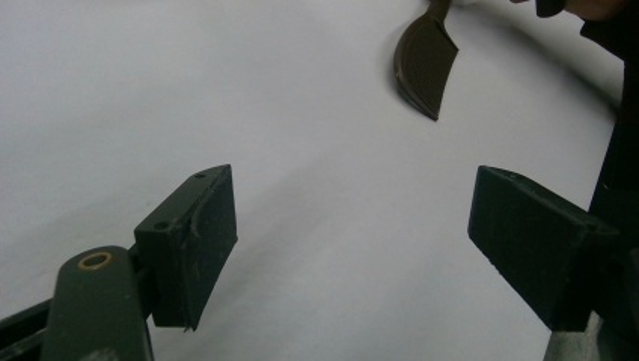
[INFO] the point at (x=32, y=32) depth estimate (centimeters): 16
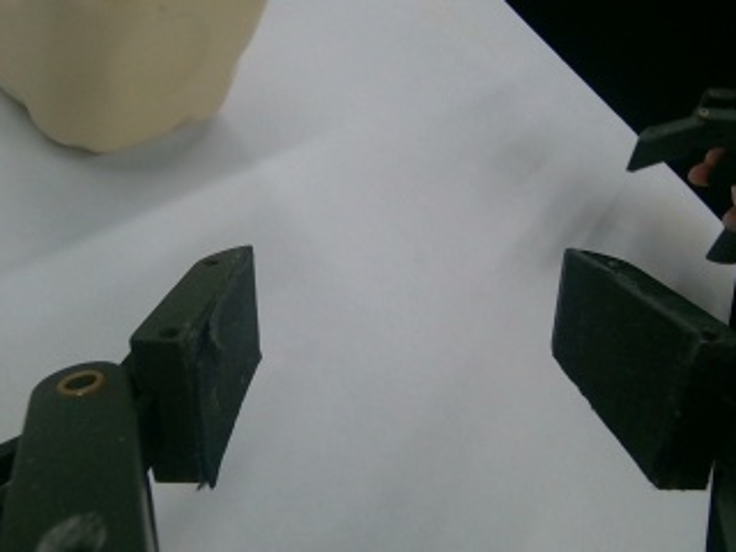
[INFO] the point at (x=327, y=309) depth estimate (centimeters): 21
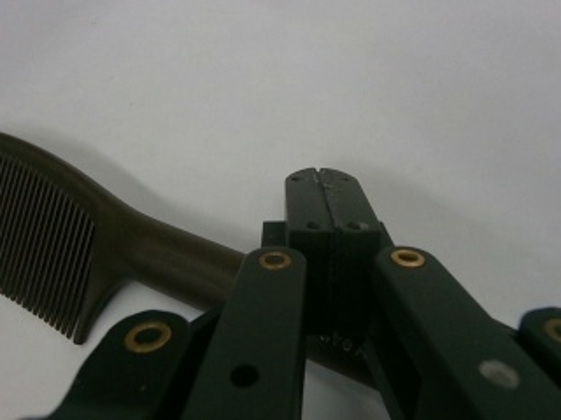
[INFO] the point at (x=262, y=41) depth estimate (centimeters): 14
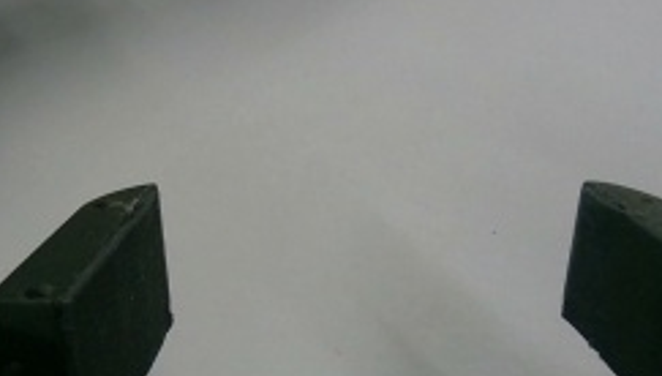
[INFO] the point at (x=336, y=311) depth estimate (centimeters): 18
